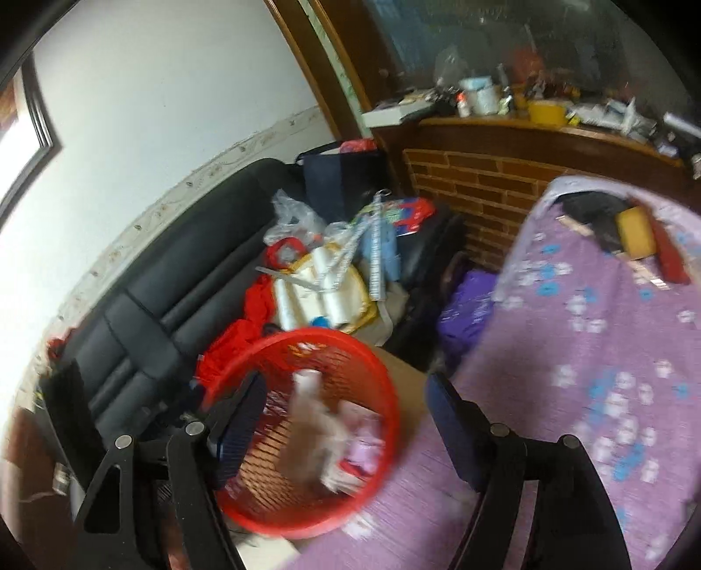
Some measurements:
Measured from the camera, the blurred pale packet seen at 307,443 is 26 centimetres away.
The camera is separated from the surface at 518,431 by 16 centimetres.
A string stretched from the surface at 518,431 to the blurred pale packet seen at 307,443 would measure 21 centimetres.
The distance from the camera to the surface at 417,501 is 16 centimetres.
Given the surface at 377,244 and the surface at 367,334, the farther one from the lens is the surface at 377,244.
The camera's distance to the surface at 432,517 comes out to 14 centimetres.
